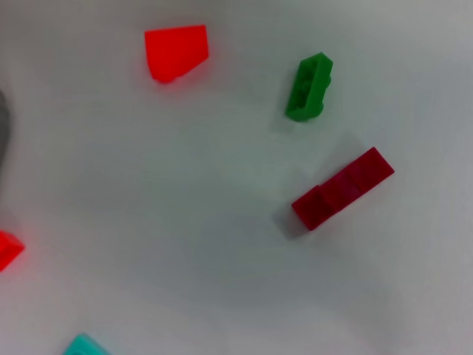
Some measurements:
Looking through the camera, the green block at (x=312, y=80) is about 22 centimetres away.
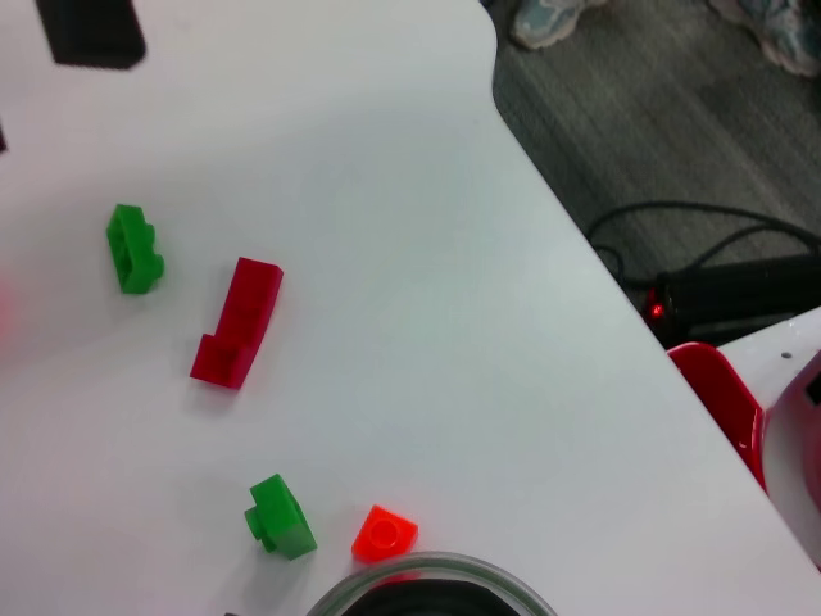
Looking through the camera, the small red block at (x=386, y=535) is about 23 centimetres away.
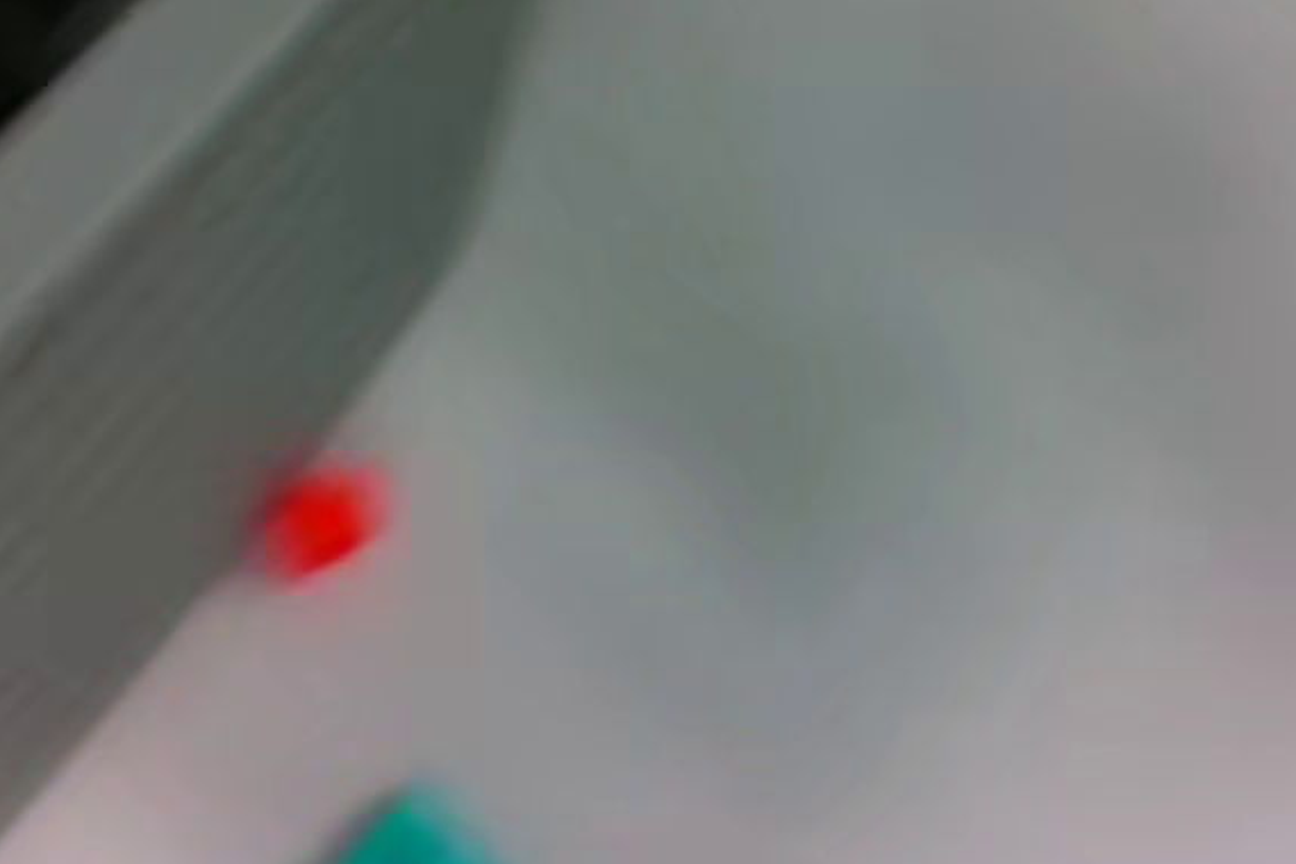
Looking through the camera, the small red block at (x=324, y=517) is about 24 centimetres away.
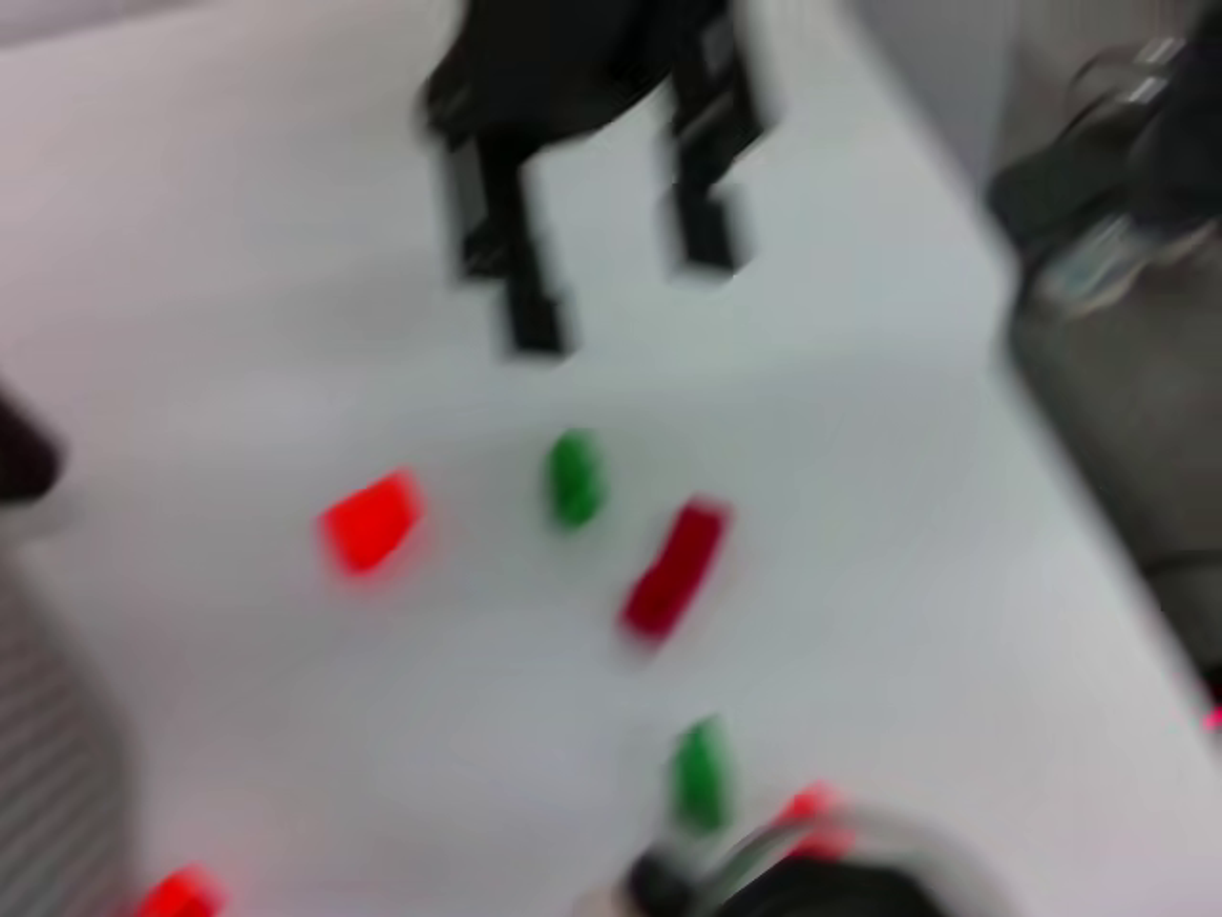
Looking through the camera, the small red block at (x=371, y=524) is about 39 centimetres away.
